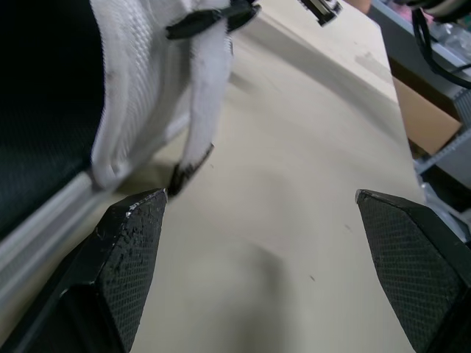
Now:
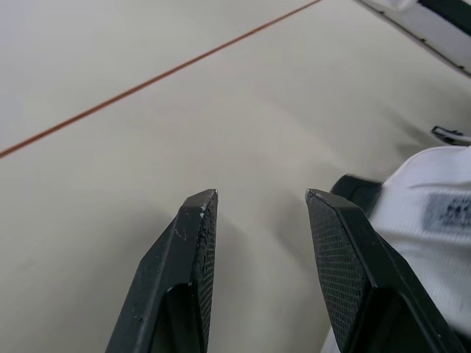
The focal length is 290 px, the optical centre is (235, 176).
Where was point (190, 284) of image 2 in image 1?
on the gripper
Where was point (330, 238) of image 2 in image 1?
on the gripper
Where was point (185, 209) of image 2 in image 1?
on the gripper
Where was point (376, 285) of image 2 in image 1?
on the gripper
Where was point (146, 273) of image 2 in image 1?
on the gripper
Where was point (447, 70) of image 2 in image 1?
out of view
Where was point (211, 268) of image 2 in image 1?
on the gripper
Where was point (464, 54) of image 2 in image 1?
out of view
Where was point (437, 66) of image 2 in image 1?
out of view
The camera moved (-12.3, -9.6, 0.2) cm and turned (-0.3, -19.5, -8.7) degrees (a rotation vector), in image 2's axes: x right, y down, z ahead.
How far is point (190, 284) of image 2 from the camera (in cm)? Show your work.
Same point in image 1: it moves with the camera, so can't triangulate
Depth ≈ 5.8 cm
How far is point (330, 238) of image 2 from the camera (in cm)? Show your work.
Same point in image 1: it moves with the camera, so can't triangulate
Depth ≈ 7.7 cm
